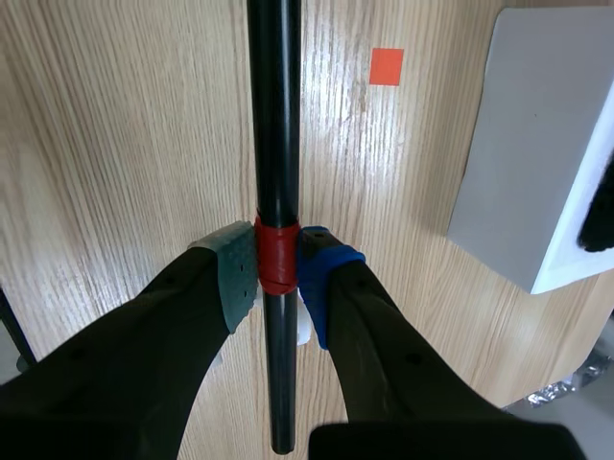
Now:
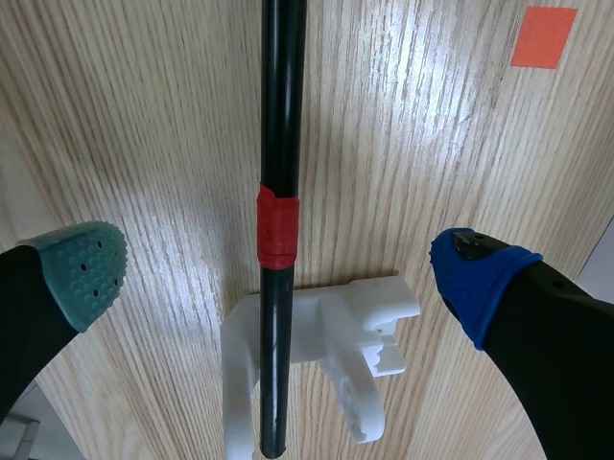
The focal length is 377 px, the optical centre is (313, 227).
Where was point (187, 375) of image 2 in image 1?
hidden
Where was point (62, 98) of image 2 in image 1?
[70, 112]
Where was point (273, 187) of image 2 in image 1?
moved
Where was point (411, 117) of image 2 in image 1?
[309, 119]
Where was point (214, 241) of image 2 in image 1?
[178, 214]
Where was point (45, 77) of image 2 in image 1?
[59, 99]
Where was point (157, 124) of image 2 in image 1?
[136, 129]
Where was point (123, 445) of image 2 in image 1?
hidden
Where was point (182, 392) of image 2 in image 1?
hidden
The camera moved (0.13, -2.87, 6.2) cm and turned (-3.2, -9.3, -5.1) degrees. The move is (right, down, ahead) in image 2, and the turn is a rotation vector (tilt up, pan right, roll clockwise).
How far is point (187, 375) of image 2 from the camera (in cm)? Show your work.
Same point in image 1: hidden, so can't triangulate
Depth ≈ 18.6 cm
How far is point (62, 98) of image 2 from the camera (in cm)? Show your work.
Same point in image 1: (70, 112)
Lens distortion: small
Corrected for the turn = (70, 112) rotated by (3.2, 9.3, 5.1) degrees = (156, 82)
Shift in x = 156 − 62 = 94 px
Pixels from centre = 156 − 313 = -157 px
Depth = (focal length × move right − pixels from centre × move ahead) ÷ shift = (377 × 0.13 − (-157) × 6.2) ÷ 94 = (49.01 − (-973.4)) ÷ 94 = 1022.41 ÷ 94 = 10.9 cm
